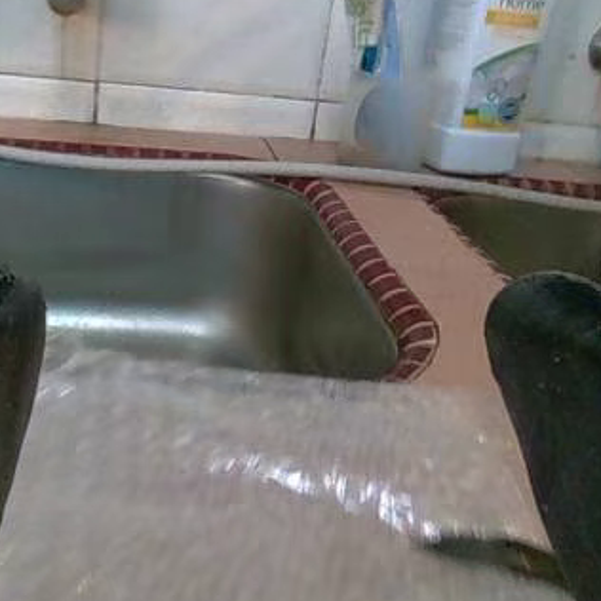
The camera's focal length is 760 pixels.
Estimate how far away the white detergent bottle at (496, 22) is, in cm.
59.4
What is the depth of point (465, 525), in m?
0.222
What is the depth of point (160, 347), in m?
0.629
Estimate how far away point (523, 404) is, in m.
0.095
